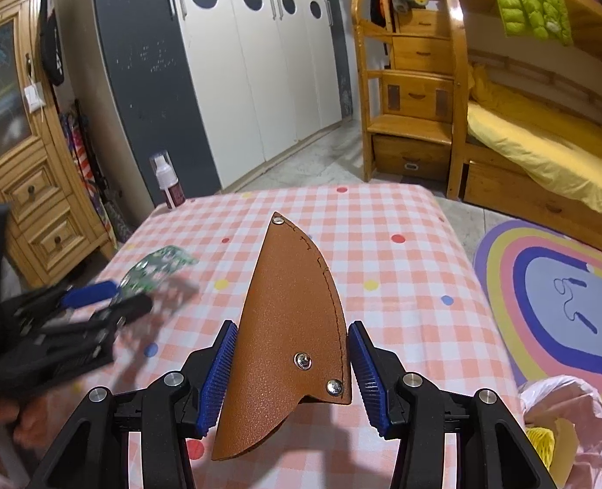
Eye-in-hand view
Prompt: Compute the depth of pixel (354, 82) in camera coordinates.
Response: Roughly 2229 mm.

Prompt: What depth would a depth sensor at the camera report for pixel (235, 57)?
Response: The camera is 1111 mm from pixel (235, 57).

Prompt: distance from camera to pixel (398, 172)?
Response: Its depth is about 1310 mm.

